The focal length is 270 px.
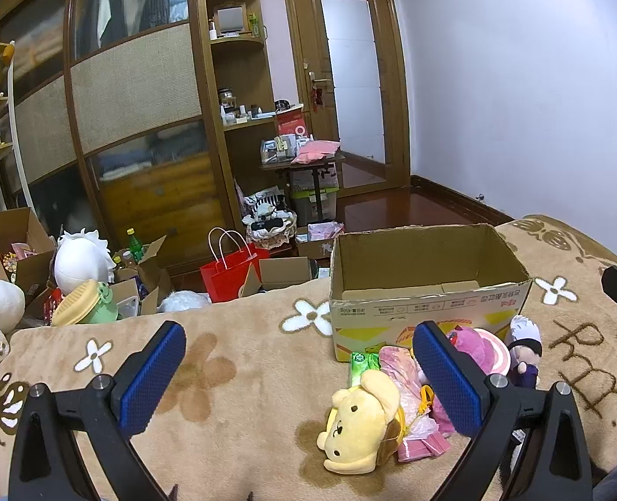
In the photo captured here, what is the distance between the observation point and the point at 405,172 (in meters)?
2.169

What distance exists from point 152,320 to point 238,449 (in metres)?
0.291

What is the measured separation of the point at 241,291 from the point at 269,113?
92.4 centimetres

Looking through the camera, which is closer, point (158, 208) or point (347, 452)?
point (347, 452)

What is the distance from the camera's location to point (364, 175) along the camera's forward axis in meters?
2.115

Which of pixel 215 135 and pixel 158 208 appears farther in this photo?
pixel 158 208

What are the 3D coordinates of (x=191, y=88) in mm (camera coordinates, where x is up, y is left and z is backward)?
(710, 509, -948)

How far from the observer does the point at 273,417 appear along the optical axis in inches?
10.35

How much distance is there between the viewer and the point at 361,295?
0.418m

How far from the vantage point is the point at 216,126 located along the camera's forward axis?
1053mm

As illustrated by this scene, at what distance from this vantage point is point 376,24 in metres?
1.499

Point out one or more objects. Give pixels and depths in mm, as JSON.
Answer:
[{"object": "yellow dog plush", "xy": [362, 423], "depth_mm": 193}, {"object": "wardrobe", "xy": [128, 104], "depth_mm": 875}, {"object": "cluttered small table", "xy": [303, 161], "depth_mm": 1108}, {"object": "tan flowered blanket", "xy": [225, 380], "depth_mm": 311}, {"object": "green tissue pack", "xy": [362, 364], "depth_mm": 286}, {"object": "red paper bag", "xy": [228, 268], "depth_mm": 836}]

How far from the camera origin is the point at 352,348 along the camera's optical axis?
0.302 metres

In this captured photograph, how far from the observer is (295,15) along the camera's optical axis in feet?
4.375

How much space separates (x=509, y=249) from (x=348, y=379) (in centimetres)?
26.6

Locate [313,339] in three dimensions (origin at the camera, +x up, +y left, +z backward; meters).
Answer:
(-0.125, -0.007, -0.366)

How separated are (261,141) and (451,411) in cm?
150.1

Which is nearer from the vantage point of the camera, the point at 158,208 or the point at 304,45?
the point at 158,208
